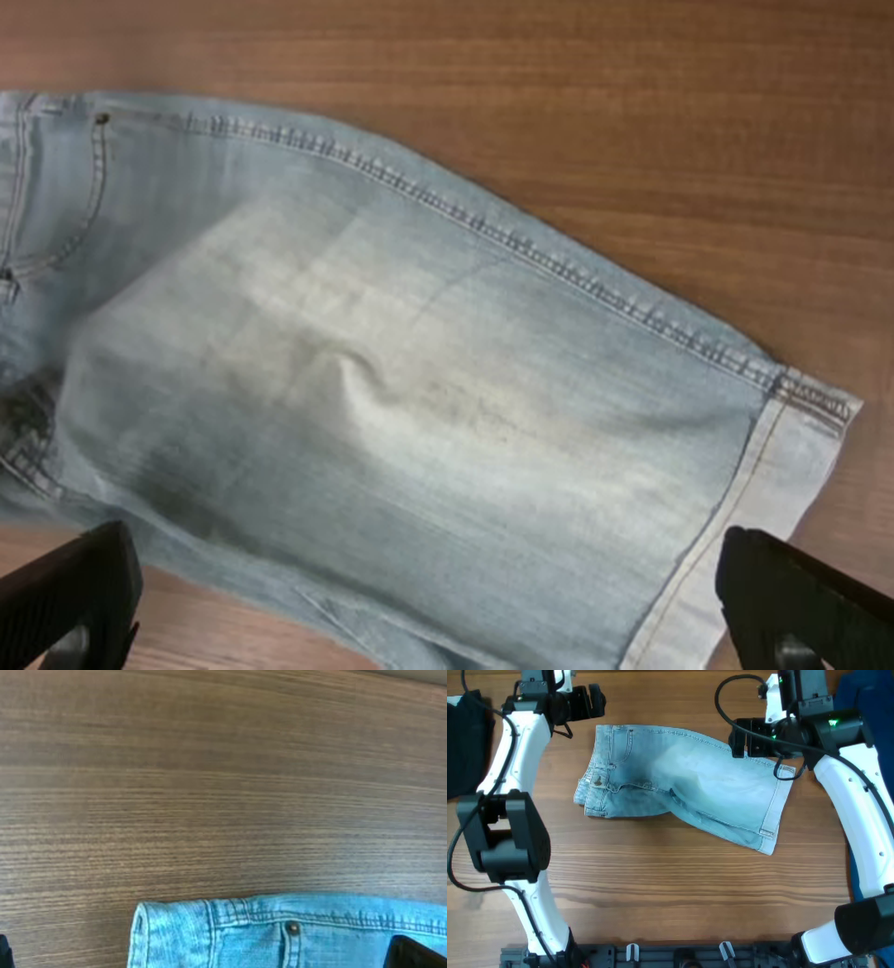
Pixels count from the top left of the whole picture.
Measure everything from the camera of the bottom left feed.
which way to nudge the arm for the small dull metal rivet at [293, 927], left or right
Right.
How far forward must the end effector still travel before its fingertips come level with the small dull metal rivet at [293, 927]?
4.3 inches.
